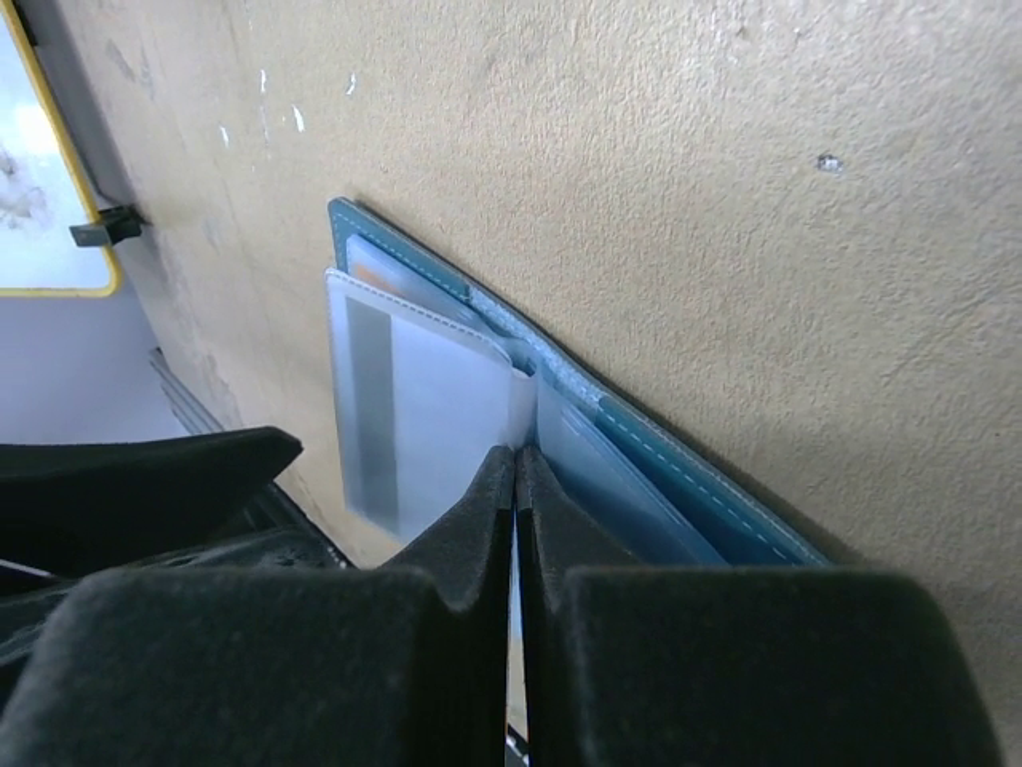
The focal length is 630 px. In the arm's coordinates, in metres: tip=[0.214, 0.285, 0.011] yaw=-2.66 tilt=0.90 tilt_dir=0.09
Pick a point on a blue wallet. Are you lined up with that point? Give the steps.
Blue wallet: pixel (658, 496)
Spot straight below the gripper: (534, 448)
Offset right in the picture ≈ 0.040 m
Offset up in the picture ≈ 0.015 m (as if seen from straight overhead; perspective puts the point's pixel below the landing spot)
Picture right, in the arm's axes = (cos(yaw), sin(yaw)) = (cos(-2.66), sin(-2.66)) = (-0.886, -0.463)
Picture up, in the arm's axes = (-sin(yaw), cos(yaw)) = (0.463, -0.886)
Move = offset right × picture right + offset up × picture up = 0.040 × (-0.886, -0.463) + 0.015 × (0.463, -0.886) = (-0.028, -0.032) m
New position = tip + move = (0.214, 0.285) + (-0.028, -0.032) = (0.186, 0.253) m
Distance to move = √((-0.028)² + (-0.032)²) = 0.043 m
Lined up (within 0.02 m)? 0.043 ≥ 0.02, so no
